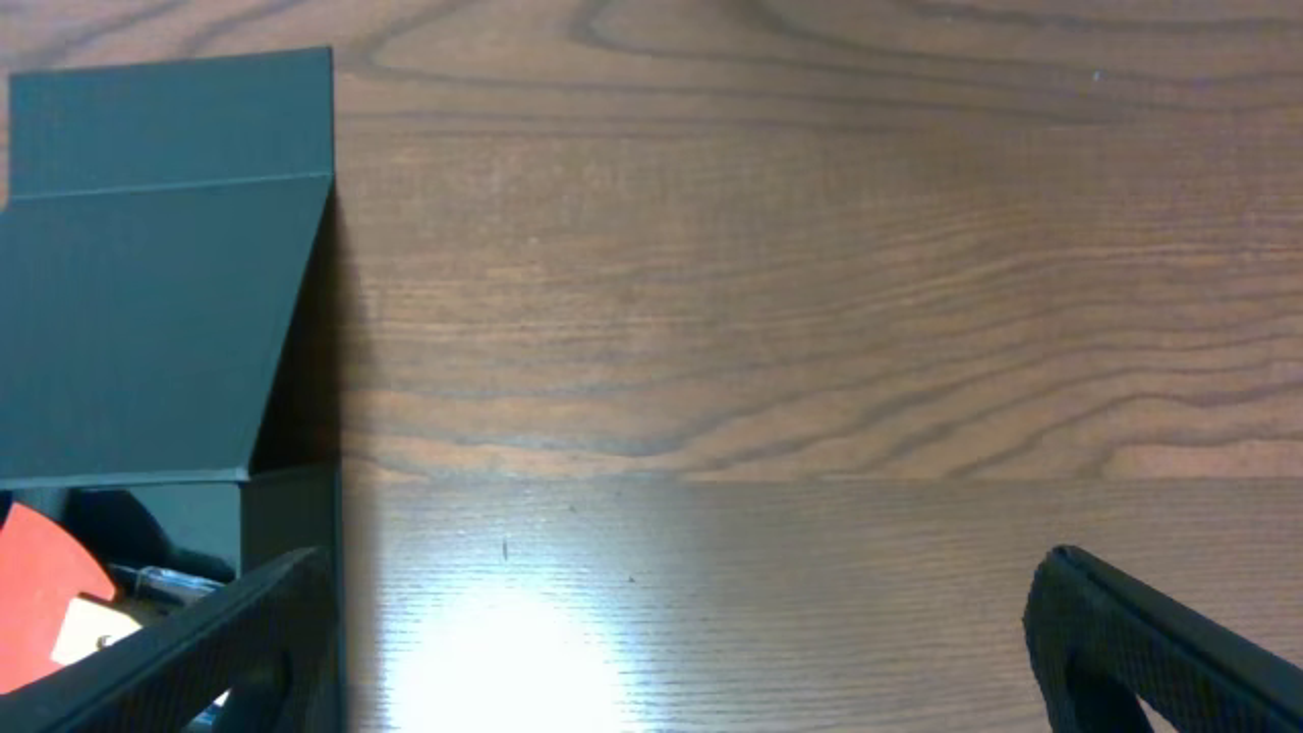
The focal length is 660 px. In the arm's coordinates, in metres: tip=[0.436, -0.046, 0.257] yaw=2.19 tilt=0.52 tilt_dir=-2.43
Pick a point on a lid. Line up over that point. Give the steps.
Lid: at (174, 155)
Spot straight below the gripper: (675, 472)
Error right in the image ≈ -0.298 m
Error up in the image ≈ 0.185 m
Image right, in the arm's axes = (cos(yaw), sin(yaw)) = (cos(2.19), sin(2.19)) = (-0.580, 0.814)
Image up, in the arm's axes = (-sin(yaw), cos(yaw)) = (-0.814, -0.580)
Move = error right × image right + error up × image up = -0.298 × (-0.580, 0.814) + 0.185 × (-0.814, -0.580) = (0.022, -0.350) m
Goal = tip + move = (0.436, -0.046) + (0.022, -0.350) = (0.458, -0.396) m
Distance to move = √(0.022² + (-0.350)²) = 0.351 m
Already lined up (within 0.02 m)? 0.351 ≥ 0.02, so no
